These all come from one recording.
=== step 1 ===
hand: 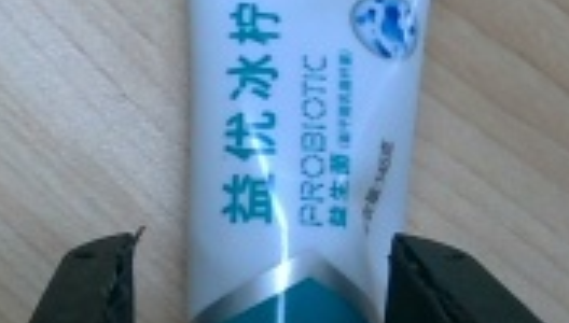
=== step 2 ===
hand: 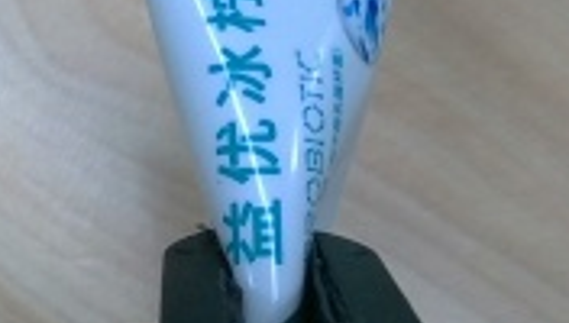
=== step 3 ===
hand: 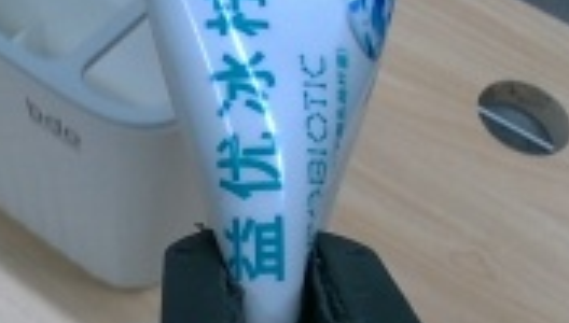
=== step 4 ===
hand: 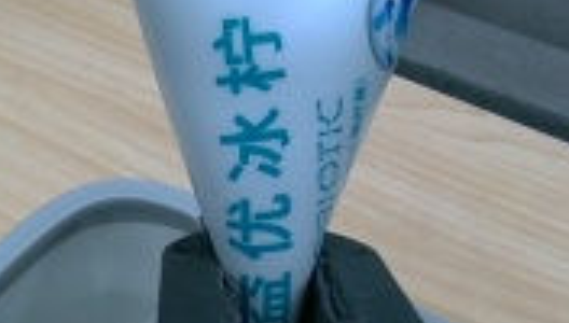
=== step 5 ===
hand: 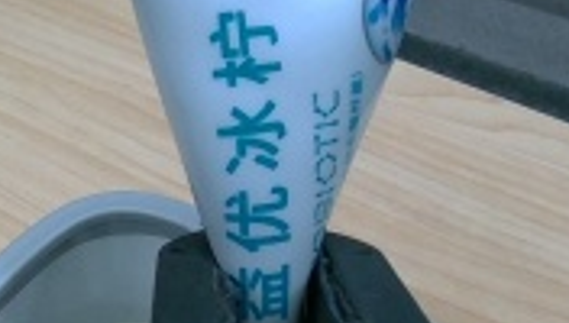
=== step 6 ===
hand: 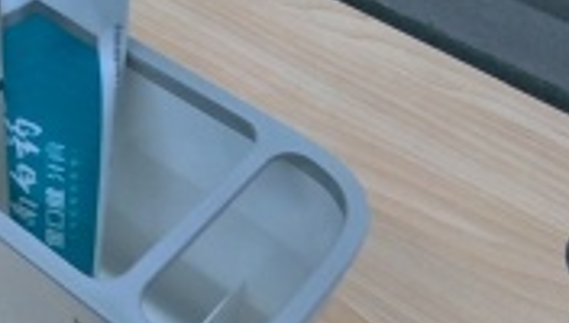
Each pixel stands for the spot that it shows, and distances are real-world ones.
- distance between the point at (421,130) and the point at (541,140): 6.4 cm.
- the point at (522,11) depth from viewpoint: 153.3 cm.
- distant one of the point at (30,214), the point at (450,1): The point at (450,1).
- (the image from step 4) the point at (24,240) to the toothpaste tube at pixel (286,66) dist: 8.1 cm.
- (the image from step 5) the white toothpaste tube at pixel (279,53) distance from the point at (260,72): 0.3 cm.
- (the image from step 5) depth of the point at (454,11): 146.0 cm.
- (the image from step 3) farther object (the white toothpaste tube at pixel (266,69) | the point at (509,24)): The point at (509,24).
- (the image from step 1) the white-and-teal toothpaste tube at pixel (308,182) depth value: 11.0 cm.
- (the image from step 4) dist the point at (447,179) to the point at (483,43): 121.2 cm.
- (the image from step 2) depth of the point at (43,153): 15.8 cm.
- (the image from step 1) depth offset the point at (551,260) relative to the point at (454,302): 5.7 cm.
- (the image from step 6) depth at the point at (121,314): 15.7 cm.
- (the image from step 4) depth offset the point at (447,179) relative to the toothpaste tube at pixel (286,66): 24.9 cm.
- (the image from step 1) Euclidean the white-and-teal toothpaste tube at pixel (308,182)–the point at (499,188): 4.6 cm.
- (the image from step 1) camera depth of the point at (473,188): 13.7 cm.
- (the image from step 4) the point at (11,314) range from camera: 13.8 cm.
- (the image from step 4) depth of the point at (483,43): 147.2 cm.
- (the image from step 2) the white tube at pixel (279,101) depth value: 8.7 cm.
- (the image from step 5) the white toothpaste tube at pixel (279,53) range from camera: 7.7 cm.
